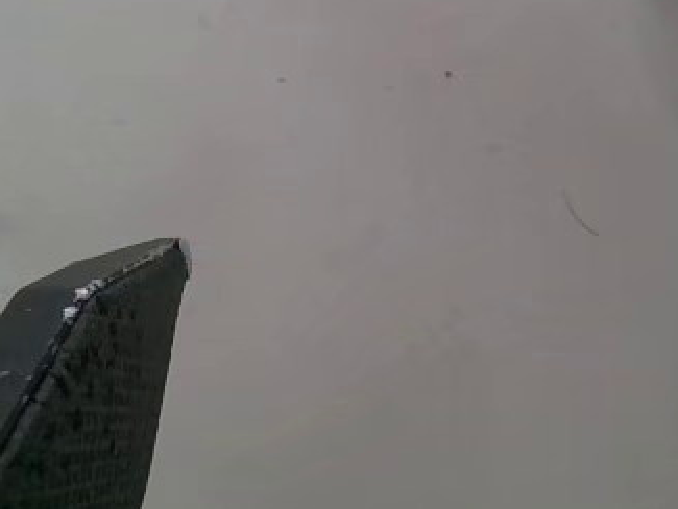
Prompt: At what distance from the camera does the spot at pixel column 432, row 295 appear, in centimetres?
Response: about 13.6 centimetres

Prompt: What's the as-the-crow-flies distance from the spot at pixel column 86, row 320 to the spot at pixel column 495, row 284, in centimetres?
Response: about 8.1 centimetres

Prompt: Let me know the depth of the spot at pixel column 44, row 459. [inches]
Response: about 2.6 inches

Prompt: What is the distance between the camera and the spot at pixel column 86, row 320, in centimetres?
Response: about 7.4 centimetres

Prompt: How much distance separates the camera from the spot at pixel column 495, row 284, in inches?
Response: about 5.5 inches

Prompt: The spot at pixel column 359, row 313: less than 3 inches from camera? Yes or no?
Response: no

